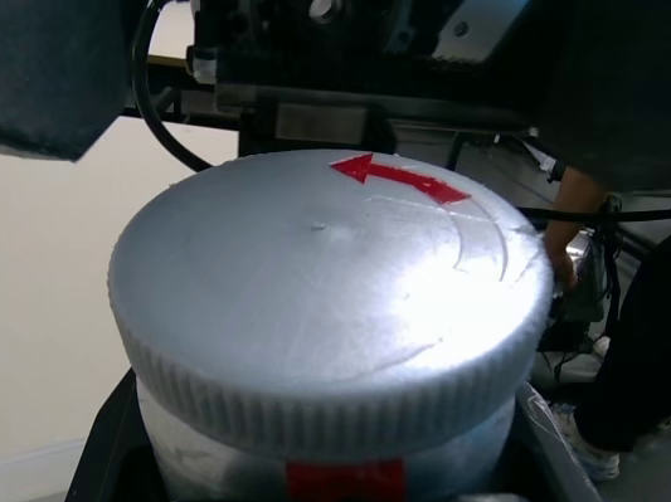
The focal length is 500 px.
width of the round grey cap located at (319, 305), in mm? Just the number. 58
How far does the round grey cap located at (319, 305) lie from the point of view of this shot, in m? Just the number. 0.064
